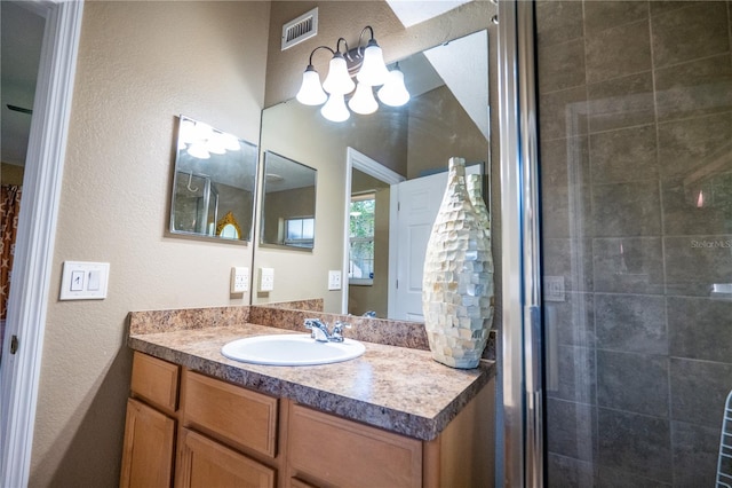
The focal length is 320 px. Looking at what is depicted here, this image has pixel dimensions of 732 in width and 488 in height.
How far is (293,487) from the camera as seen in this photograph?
73 cm

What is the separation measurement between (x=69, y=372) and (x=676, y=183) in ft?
6.32

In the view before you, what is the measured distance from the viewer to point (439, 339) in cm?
90

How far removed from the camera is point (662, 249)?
0.93 meters

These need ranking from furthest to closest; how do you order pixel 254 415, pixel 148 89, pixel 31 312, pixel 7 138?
1. pixel 7 138
2. pixel 148 89
3. pixel 31 312
4. pixel 254 415

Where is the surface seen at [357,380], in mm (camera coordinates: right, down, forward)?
(-21, 327, 778)

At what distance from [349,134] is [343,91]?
181 millimetres

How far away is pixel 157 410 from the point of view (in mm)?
1052

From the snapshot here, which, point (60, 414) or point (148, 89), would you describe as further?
point (148, 89)

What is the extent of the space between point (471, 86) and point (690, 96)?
1.98 ft

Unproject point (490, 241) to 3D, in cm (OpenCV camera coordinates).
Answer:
(40, -1, 104)

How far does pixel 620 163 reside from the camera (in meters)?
0.99

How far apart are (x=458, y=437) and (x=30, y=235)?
1317mm

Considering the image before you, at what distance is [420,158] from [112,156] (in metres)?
1.11

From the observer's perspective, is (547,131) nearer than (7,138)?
Yes

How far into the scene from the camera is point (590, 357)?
100 cm

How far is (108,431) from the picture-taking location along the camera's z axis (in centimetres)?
114

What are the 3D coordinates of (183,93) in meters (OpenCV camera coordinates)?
(-0.77, -0.63, 1.37)

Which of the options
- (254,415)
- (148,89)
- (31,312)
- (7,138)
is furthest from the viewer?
(7,138)

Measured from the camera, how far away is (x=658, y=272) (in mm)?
929

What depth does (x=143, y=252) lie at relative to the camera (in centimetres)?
123

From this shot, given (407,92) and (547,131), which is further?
(407,92)

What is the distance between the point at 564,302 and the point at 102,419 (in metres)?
1.60
